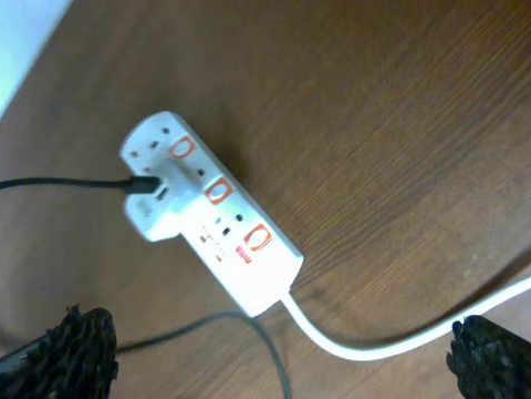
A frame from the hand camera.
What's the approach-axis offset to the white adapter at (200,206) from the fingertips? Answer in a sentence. The axial distance from the jaws to the white adapter at (200,206) is 21.4 cm.
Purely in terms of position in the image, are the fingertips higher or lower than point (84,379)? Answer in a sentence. In the image, the fingertips appear higher than point (84,379).
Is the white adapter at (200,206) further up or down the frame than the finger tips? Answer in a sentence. In the frame, the white adapter at (200,206) appears further up.
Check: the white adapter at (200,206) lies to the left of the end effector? yes
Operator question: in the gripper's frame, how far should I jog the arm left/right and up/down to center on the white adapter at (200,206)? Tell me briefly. The gripper should go 8.0 cm left and 6.7 cm down.
